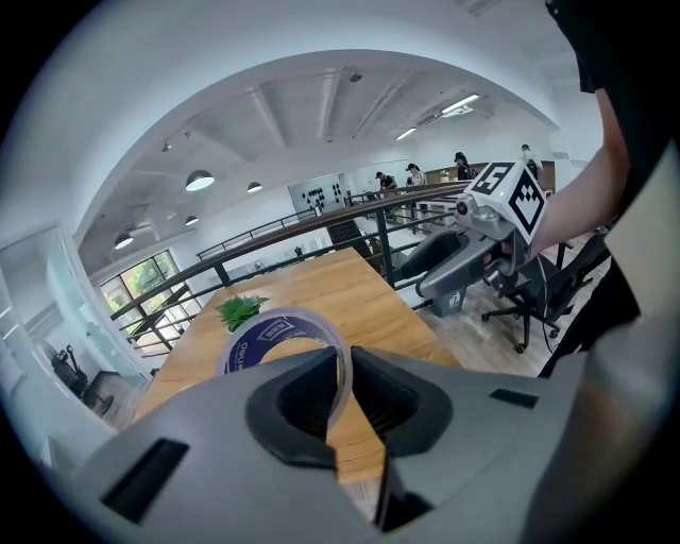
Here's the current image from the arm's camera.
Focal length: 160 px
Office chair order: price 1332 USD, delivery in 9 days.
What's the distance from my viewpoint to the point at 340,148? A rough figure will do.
The depth is 5.0 m.

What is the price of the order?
The order's price is 1332 USD.

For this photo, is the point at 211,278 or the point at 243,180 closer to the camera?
The closer one is the point at 243,180.

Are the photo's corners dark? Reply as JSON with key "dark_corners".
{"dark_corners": true}

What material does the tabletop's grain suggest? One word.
Wood

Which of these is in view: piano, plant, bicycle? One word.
Plant

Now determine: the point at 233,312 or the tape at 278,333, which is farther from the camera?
The point at 233,312.

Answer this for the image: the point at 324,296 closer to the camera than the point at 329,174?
yes

